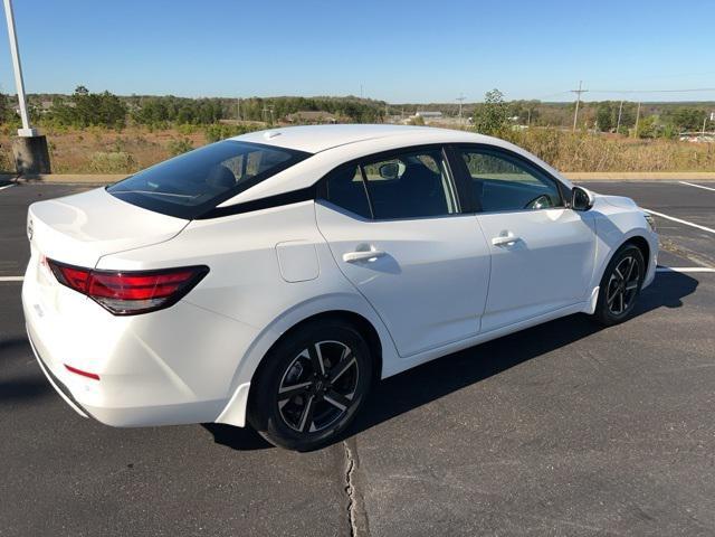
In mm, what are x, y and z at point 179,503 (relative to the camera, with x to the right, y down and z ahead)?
(-806, 1064, 2492)

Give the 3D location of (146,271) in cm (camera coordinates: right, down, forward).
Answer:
(-85, 1, 221)

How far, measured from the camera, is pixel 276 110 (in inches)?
2943

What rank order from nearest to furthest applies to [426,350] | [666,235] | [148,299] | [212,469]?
[148,299] → [212,469] → [426,350] → [666,235]

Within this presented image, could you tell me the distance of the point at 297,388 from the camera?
108 inches

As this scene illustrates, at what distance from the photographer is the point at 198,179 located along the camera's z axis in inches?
118

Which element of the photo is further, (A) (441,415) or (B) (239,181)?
(A) (441,415)

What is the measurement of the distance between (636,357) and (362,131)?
2.62 m

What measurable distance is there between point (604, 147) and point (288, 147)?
17.4 metres

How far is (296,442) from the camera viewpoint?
282 centimetres

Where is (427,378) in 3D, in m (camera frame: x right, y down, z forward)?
(0.47, 0.75, 3.73)

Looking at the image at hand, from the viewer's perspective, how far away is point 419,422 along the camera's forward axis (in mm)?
3193

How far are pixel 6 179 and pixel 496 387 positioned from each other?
538 inches

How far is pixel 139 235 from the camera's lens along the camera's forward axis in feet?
7.77

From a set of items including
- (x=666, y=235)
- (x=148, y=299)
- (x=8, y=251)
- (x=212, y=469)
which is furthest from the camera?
(x=666, y=235)

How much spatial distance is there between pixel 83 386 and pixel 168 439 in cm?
79

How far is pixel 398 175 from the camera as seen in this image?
3201 millimetres

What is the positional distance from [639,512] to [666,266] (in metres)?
4.83

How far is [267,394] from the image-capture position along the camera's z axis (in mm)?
2619

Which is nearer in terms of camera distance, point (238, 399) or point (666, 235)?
point (238, 399)

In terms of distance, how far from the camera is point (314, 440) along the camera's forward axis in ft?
9.45

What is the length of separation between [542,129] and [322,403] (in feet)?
58.8

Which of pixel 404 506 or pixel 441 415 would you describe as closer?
pixel 404 506
